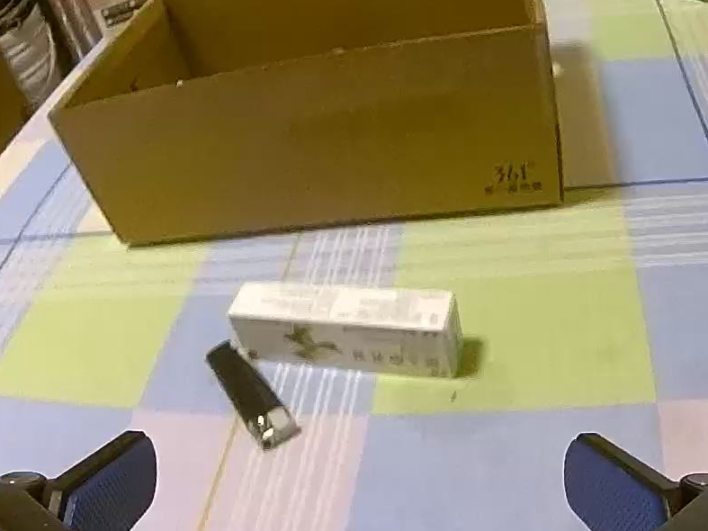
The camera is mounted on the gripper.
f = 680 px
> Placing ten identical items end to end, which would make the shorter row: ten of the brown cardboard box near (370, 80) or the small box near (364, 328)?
the small box
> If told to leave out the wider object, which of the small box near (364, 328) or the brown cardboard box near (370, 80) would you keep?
the small box
